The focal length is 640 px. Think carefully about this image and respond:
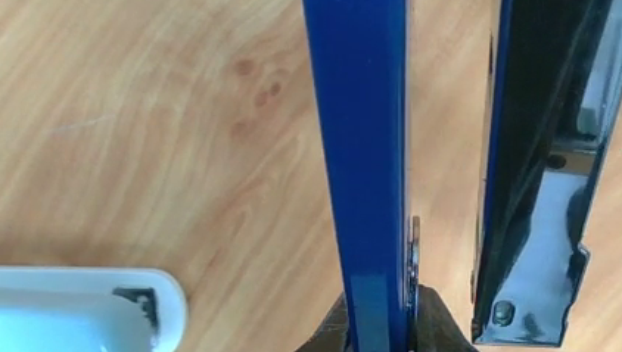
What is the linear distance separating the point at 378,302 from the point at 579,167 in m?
0.038

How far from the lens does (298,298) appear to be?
21.0cm

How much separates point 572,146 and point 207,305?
148 mm

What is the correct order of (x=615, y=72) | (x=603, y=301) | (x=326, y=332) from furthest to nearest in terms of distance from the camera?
(x=603, y=301) > (x=326, y=332) > (x=615, y=72)

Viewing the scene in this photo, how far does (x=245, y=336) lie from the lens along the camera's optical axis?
0.698 ft

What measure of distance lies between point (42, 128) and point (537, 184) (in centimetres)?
16.6

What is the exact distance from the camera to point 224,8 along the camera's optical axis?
204 mm

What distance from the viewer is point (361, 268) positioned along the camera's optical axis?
89mm

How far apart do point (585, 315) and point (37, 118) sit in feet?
0.618

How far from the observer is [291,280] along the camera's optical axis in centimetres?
21.0

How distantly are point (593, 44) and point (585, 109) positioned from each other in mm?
10

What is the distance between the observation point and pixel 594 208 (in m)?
0.200

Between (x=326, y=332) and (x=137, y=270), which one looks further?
(x=137, y=270)

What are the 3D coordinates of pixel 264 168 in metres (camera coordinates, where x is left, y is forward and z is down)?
(0.014, 0.208, -0.002)

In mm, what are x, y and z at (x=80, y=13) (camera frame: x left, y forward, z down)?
(69, 208, -49)

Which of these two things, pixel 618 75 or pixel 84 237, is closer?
pixel 618 75

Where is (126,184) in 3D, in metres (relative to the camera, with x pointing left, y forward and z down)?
(0.058, 0.211, 0.003)

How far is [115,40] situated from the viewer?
0.208 m

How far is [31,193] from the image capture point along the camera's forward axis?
8.42 inches

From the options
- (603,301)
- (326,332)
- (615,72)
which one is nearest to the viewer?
(615,72)

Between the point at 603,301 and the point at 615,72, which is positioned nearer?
the point at 615,72

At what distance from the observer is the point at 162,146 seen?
209 mm

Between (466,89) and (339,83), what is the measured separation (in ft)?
0.456
